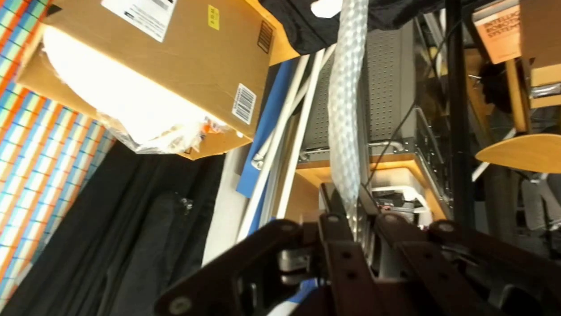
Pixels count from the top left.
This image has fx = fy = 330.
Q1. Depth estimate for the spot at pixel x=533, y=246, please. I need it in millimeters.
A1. 3158 millimeters

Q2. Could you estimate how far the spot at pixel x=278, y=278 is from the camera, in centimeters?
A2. 12.2 centimeters

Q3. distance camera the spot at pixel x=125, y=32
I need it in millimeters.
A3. 530 millimeters

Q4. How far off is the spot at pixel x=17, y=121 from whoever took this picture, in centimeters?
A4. 75.0 centimeters

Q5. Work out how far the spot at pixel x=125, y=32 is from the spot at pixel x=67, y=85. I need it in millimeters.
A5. 185 millimeters

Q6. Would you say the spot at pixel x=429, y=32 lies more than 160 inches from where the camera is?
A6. no

